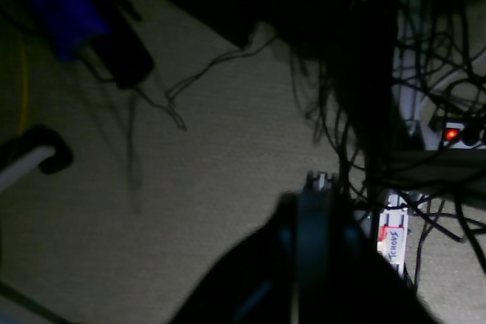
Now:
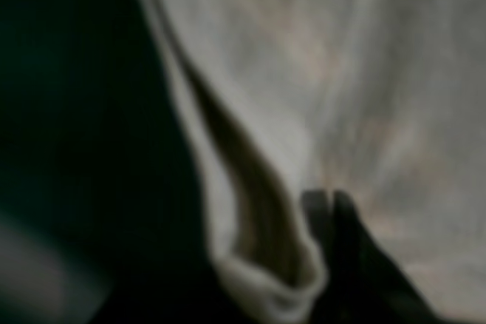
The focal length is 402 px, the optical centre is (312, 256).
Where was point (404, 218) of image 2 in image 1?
out of view
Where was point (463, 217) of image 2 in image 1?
out of view
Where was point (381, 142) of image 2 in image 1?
out of view
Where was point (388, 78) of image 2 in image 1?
out of view
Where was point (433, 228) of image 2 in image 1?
out of view
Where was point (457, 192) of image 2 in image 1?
out of view
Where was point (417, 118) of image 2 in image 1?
out of view
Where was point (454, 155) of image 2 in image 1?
out of view
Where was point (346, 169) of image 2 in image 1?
out of view
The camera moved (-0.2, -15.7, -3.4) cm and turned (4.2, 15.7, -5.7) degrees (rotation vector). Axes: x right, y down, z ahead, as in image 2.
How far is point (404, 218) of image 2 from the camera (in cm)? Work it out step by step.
Match in image 1: out of view, so can't triangulate
Estimated depth ≈ 13.5 cm
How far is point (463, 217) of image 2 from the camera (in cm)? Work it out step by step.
Match in image 1: out of view, so can't triangulate
Estimated depth ≈ 14.2 cm
